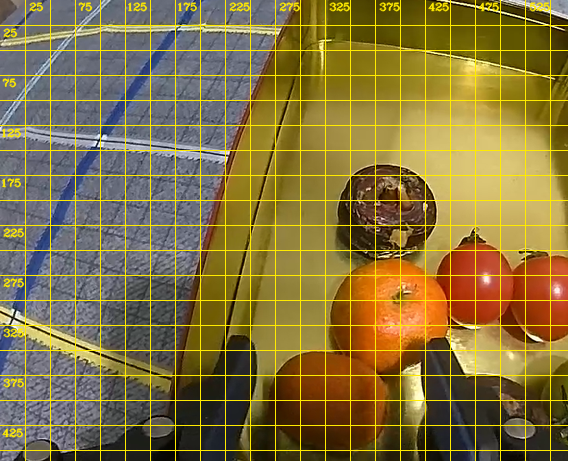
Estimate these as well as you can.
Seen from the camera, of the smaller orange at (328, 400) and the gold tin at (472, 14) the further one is the gold tin.
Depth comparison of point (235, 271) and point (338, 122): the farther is point (338, 122).
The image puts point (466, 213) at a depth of 17.9 centimeters.
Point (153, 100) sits 23.4 centimeters from the camera.
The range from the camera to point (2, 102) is 26.0 centimeters.
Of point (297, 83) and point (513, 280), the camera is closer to point (513, 280).
